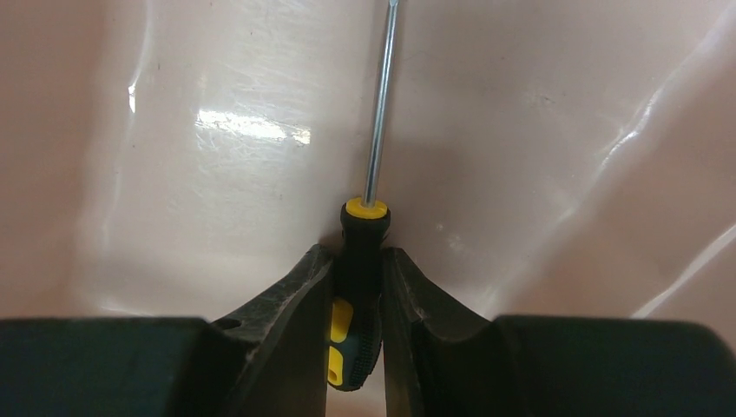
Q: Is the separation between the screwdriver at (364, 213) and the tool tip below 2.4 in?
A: Yes.
